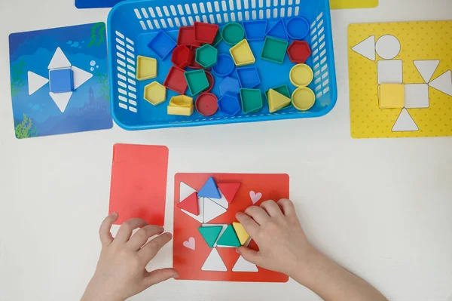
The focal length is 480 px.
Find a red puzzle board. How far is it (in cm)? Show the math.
Location: (239, 204)
Edges: (187, 279), (256, 175)
Apparent size = √((256 - 187)² + (279 - 175)²) = 125 px
Real size ≈ 16.9 cm
Depth = focal length × real size / apparent size = 480 × 16.9 / 125 = 64.9 cm
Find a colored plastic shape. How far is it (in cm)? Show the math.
Location: (162, 44)
Edges: (158, 32), (165, 58)
Apparent size = √((165 - 158)² + (58 - 32)²) = 27 px
Real size ≈ 3.8 cm
Depth = focal length × real size / apparent size = 480 × 3.8 / 27 = 67.6 cm
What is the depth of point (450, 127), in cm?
63.8
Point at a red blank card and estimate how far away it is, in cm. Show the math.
Location: (138, 182)
Edges: (138, 145), (139, 217)
Apparent size = √((139 - 138)² + (217 - 145)²) = 72 px
Real size ≈ 9.9 cm
Depth = focal length × real size / apparent size = 480 × 9.9 / 72 = 66.0 cm
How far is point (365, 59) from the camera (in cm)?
65.0
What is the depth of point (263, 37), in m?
0.661
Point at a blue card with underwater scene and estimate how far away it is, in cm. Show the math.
Location: (60, 80)
Edges: (48, 134), (71, 27)
Apparent size = √((71 - 48)² + (134 - 27)²) = 109 px
Real size ≈ 15.5 cm
Depth = focal length × real size / apparent size = 480 × 15.5 / 109 = 68.3 cm
